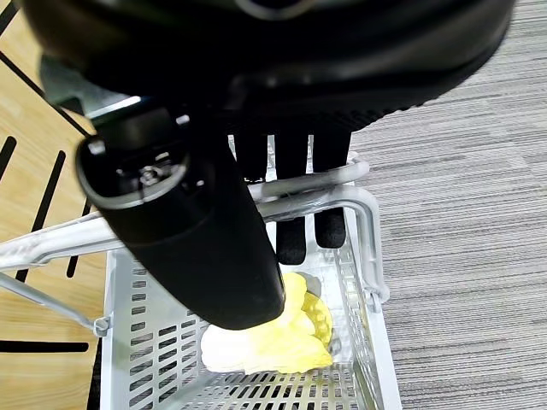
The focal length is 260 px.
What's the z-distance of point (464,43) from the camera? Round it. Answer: 4 cm
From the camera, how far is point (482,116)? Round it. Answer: 74 cm
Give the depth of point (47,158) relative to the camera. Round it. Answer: 50 cm
